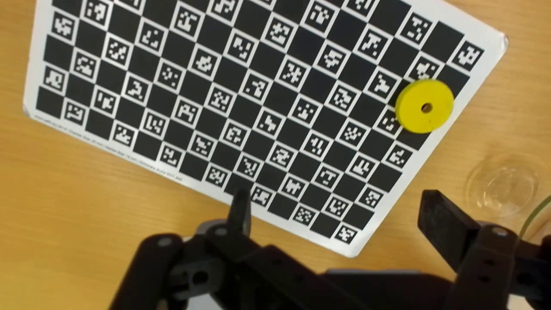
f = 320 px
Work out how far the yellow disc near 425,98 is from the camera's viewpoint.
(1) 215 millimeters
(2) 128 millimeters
1

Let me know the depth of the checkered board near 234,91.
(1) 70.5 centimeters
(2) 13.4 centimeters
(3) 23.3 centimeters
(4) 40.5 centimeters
3

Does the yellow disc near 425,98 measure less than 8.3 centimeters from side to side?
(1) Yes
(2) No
1

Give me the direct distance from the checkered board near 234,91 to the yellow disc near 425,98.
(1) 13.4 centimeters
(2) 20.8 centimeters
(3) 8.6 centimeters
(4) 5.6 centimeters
1

